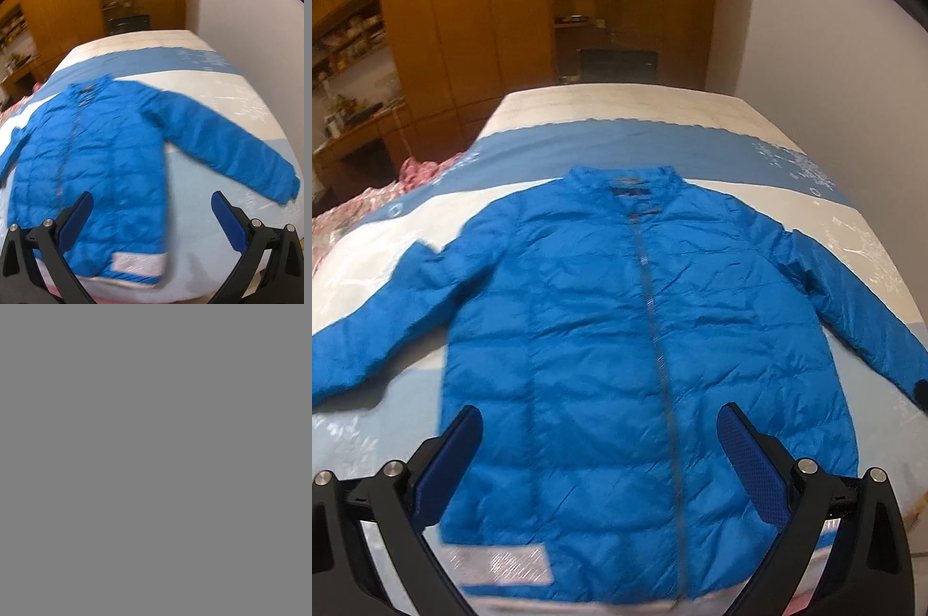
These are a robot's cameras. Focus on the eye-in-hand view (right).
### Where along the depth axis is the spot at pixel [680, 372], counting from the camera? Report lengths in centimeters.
27.1 cm

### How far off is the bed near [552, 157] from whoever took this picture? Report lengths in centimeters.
51.6 cm

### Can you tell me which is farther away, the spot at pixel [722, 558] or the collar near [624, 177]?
the collar near [624, 177]

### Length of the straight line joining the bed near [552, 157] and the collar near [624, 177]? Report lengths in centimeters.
17.0 cm

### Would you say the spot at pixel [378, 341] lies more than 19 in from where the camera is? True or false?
false

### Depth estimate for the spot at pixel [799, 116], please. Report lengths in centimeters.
106.3 cm

